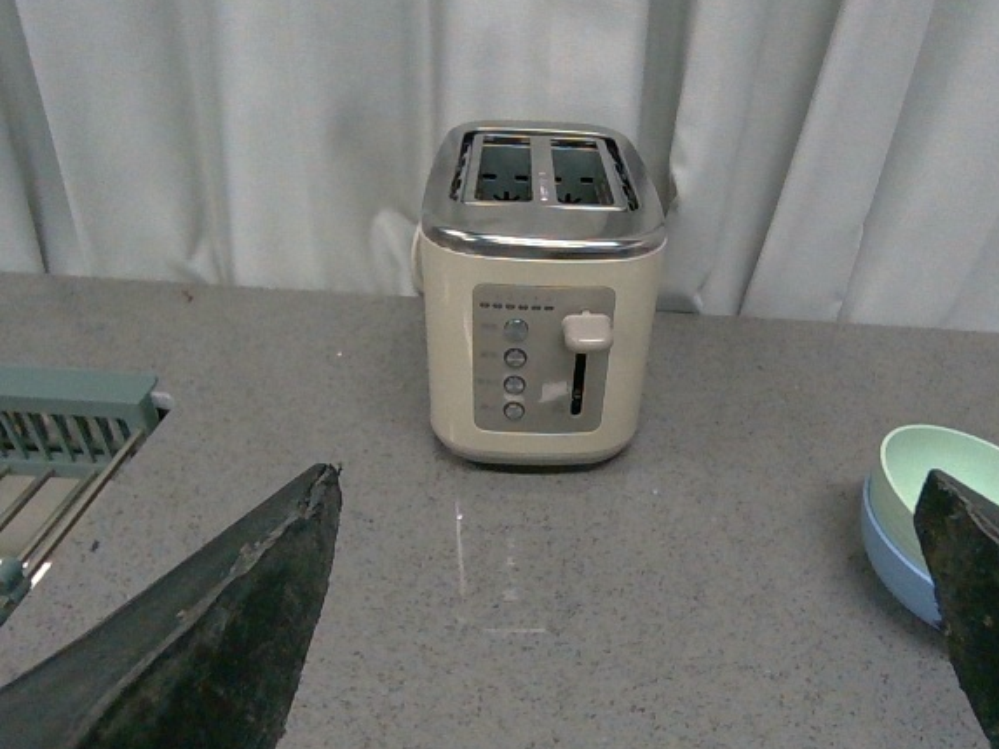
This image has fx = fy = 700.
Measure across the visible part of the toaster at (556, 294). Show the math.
True size ~ 14.7 cm
Endpoints: (419, 288), (656, 299)
Apparent size = sqrt((656 - 419)**2 + (299 - 288)**2) = 237 px
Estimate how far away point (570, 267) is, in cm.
39.9
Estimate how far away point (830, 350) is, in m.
0.673
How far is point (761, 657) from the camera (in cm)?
38.3
